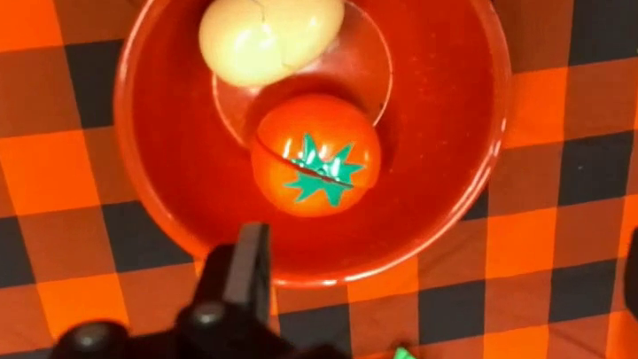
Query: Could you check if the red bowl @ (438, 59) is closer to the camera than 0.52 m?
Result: Yep
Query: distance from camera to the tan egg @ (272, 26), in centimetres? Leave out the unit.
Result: 26.5
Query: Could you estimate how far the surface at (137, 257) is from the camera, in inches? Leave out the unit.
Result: 13.7
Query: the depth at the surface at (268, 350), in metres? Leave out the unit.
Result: 0.106
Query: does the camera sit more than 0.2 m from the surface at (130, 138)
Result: Yep
